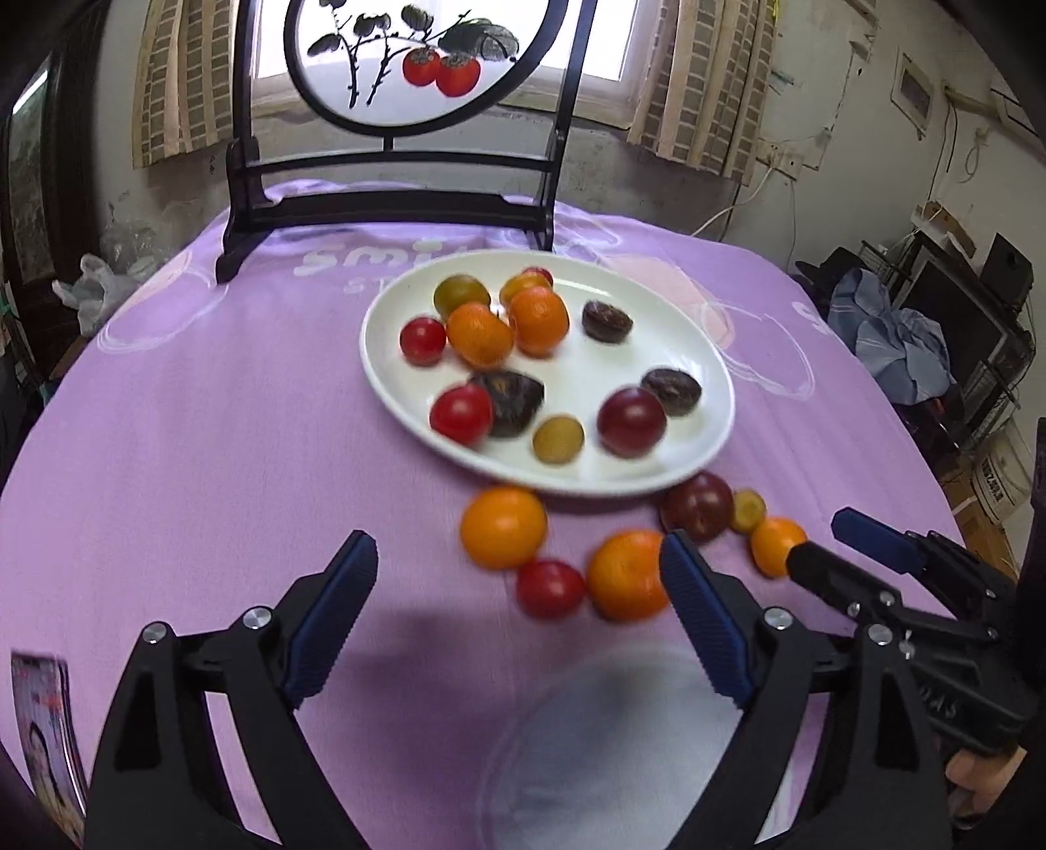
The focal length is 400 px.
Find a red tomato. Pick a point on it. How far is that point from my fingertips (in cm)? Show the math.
Where the fingertips would meet: at (515, 535), depth ≈ 13.1 cm
Red tomato: at (461, 413), depth ≈ 18.6 cm
Forward = object depth − fingertip depth = 18.6 − 13.1 = 5.5 cm
Right of the fingertips ≈ -2.6 cm
Down from the fingertips ≈ -4.3 cm
Distance = √(forward² + right² + down²) = √(5.5² + (-2.6)² + (-4.3)²) = 7.4 cm
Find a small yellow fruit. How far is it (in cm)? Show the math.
Location: (558, 440)
Edges: (532, 449), (583, 432)
Size in the image = √((583 − 532)² + (449 − 432)²) = 54 px
Real size ≈ 2.9 cm
Depth = focal length × real size ÷ size in the image = 400 × 2.9 ÷ 54 = 21.5 cm
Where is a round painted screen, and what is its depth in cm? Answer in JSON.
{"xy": [420, 93], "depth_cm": 26.9}
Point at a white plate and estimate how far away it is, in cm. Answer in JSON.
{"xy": [712, 391], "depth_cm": 26.3}
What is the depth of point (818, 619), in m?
0.178
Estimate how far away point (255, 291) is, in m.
0.300
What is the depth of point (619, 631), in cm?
16.9
